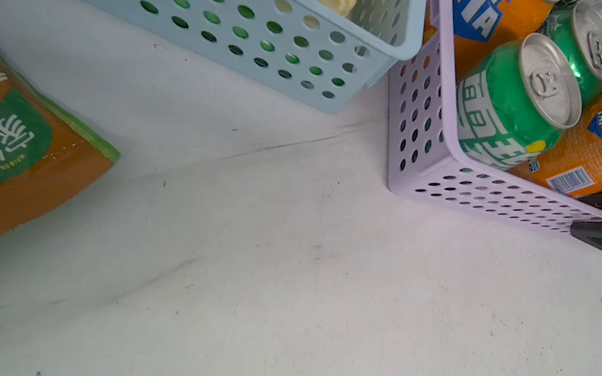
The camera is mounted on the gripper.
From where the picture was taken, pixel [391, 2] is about 22.9 cm away.
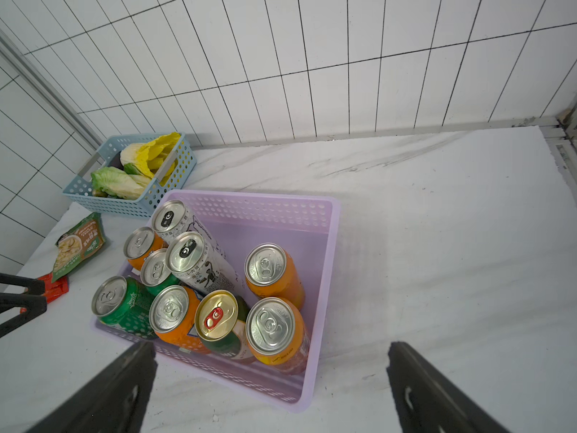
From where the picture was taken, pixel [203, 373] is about 27.5 cm away.
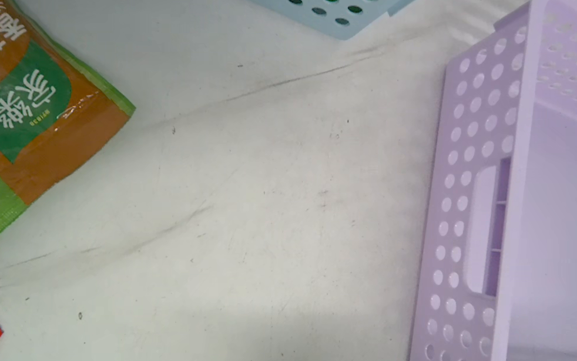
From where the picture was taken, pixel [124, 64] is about 21.1 cm away.
